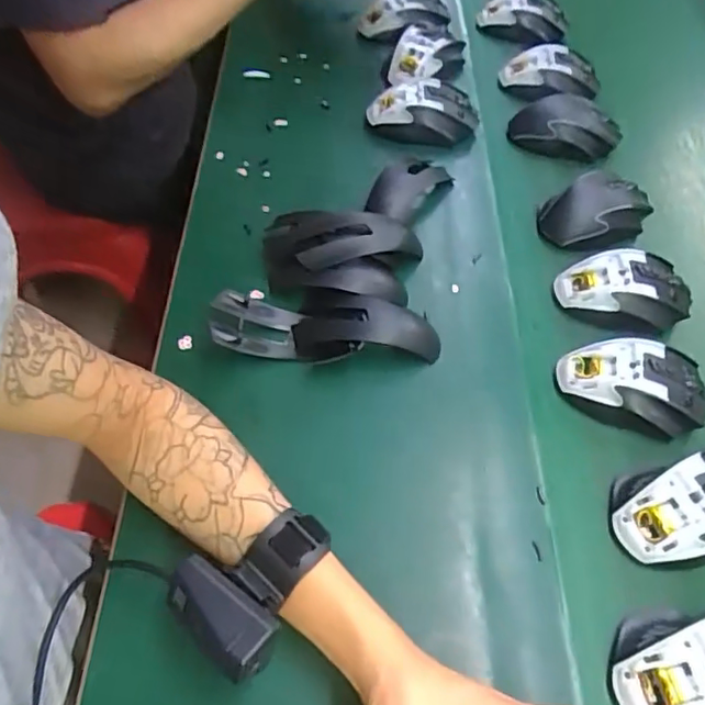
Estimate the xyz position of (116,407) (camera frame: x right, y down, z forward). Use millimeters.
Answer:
(-144, 34, 380)

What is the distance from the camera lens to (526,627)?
398mm

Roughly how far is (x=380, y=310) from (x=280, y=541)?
213 millimetres

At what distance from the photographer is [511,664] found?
1.260 ft

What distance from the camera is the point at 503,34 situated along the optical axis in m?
0.826

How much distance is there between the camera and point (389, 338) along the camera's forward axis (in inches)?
19.23

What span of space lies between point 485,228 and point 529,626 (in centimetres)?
35.1

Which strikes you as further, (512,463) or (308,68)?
(308,68)

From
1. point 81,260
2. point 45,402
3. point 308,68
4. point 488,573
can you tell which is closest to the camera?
point 45,402

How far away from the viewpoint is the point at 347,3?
816 millimetres

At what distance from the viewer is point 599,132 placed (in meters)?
0.666

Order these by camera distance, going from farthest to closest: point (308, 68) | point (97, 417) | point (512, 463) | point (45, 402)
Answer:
point (308, 68)
point (512, 463)
point (97, 417)
point (45, 402)

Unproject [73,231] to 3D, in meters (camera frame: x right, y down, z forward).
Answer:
(-0.435, -0.189, 0.965)

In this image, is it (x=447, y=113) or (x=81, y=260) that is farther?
(x=81, y=260)

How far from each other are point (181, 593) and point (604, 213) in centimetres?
48.6

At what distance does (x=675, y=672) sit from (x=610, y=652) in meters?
0.041

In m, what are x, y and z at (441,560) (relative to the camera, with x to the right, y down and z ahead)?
(0.060, 0.141, 0.418)

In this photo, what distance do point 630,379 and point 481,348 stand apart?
12.0cm

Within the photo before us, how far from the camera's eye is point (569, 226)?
58.9cm

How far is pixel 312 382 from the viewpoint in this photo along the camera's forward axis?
0.493 meters

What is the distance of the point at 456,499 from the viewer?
44.2cm

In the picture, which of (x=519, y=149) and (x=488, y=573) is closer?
(x=488, y=573)

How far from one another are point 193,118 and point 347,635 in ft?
2.116
